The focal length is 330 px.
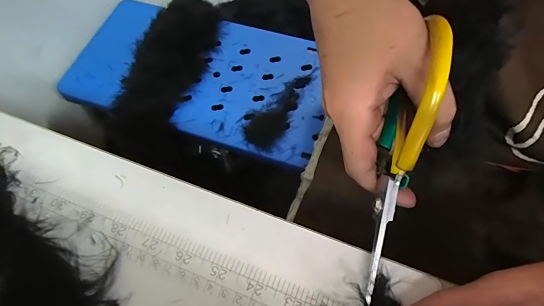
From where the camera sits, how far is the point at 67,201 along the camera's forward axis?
23.7cm

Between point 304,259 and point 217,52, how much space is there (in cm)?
54.8

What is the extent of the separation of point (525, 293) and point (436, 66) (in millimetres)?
124

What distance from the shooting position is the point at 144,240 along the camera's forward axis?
0.730 ft

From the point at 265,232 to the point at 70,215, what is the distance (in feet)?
0.45

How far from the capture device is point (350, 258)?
0.21 m

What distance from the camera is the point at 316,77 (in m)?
0.64

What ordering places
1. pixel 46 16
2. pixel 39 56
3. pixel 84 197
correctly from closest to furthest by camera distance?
pixel 84 197
pixel 46 16
pixel 39 56

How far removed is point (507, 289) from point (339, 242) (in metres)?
0.09

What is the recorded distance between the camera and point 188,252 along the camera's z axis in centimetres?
21.8

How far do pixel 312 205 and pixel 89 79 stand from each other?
0.54m

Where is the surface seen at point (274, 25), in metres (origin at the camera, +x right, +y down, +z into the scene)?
(0.006, -0.353, 0.913)

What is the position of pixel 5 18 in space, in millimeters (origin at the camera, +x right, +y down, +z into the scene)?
(-412, -208, 507)

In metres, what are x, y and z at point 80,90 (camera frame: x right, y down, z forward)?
(-0.381, -0.125, 0.655)

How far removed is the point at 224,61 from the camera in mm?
661

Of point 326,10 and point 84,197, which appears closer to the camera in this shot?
point 326,10

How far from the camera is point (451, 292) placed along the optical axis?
0.18m

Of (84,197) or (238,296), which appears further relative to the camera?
(84,197)

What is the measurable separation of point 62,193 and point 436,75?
26.2 cm

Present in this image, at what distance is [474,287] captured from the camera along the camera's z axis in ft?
0.59

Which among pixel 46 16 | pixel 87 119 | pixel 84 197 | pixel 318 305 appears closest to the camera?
pixel 318 305

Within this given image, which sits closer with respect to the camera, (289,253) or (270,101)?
(289,253)

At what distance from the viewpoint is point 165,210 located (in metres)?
0.23
